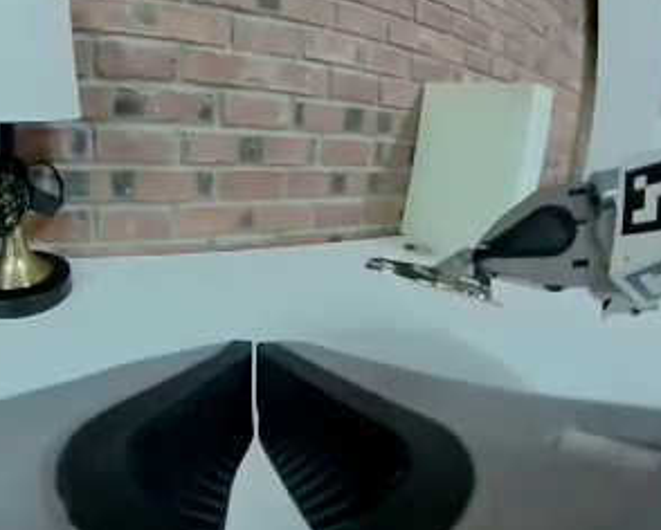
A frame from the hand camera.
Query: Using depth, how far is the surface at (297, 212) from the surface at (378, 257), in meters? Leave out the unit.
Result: 0.164
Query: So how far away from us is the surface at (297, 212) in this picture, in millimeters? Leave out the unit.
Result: 591
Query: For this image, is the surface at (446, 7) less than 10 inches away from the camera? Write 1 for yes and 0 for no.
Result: 0
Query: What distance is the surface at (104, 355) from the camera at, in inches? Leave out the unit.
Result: 11.1
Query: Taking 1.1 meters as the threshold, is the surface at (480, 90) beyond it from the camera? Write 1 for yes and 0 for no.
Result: 0
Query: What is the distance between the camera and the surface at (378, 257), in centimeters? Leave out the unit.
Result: 61.8
